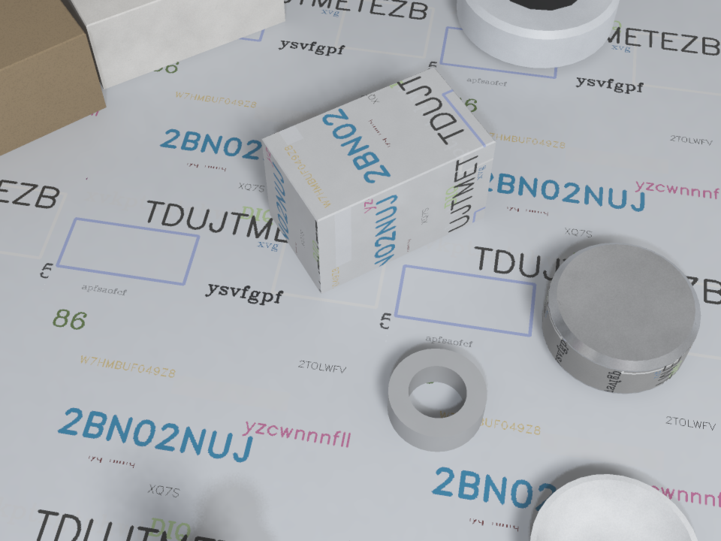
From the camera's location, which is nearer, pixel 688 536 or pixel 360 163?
pixel 688 536

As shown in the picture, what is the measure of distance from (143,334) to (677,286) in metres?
0.308

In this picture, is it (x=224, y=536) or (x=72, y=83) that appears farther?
(x=72, y=83)

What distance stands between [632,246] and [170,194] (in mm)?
288

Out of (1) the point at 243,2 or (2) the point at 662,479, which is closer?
(2) the point at 662,479

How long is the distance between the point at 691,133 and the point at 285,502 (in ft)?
1.203

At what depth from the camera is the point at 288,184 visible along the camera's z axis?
60.6 centimetres

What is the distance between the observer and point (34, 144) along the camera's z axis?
71.1 centimetres

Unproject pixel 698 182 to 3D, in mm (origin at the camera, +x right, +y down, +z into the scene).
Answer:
(217, -56, 695)

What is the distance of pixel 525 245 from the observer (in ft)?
2.190

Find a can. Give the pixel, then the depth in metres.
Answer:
(620, 318), 0.597 metres

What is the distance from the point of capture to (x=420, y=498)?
0.576 m

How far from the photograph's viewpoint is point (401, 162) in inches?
23.93

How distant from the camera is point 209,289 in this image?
64.9cm

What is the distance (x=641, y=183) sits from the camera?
69.4 cm

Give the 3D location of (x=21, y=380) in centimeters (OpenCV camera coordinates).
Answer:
(-19.3, 6.3, 61.4)

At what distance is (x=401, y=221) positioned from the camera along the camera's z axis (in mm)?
630

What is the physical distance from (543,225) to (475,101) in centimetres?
11.0
